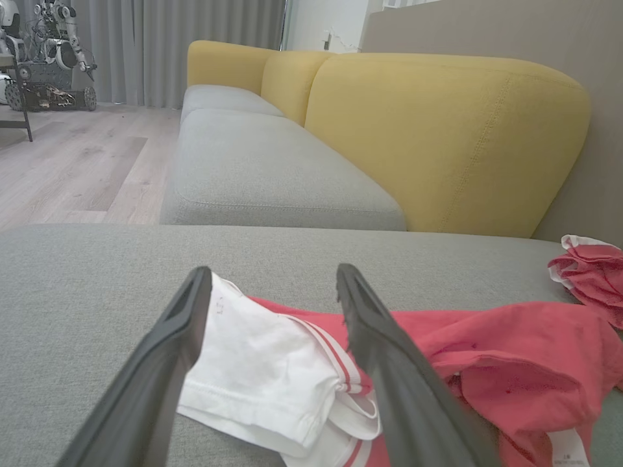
If you measured straight from the surface at x=70, y=245 to the surface at x=12, y=76 with a ruler, what would you get? Use a full sentence.
The real-world distance between the surface at x=70, y=245 and the surface at x=12, y=76 is approximately 3.061 m.
what depth is the surface at x=479, y=211 at
Use a full sentence.
From the lens, the surface at x=479, y=211 is about 0.769 m away.
In terms of depth, which comes first from the camera: the surface at x=354, y=198 or the surface at x=70, y=245? Use a full sentence.
The surface at x=354, y=198 and the surface at x=70, y=245 differ in depth, and the closer of them is the surface at x=70, y=245.
Looking at this photo, what's the depth of the surface at x=12, y=76? Use a full sentence.
Along the camera's viewing axis, the surface at x=12, y=76 is 2.211 m out.
Which is closer: the surface at x=40, y=57, the surface at x=606, y=316? Use a full sentence.
Comparing the surface at x=40, y=57 with the surface at x=606, y=316, the nearer to the camera is the surface at x=606, y=316.
Tell me how far into the scene the surface at x=443, y=251 sits, measured from the camera. Use a full sentence.
In camera coordinates, the surface at x=443, y=251 has a depth of 0.515 m.
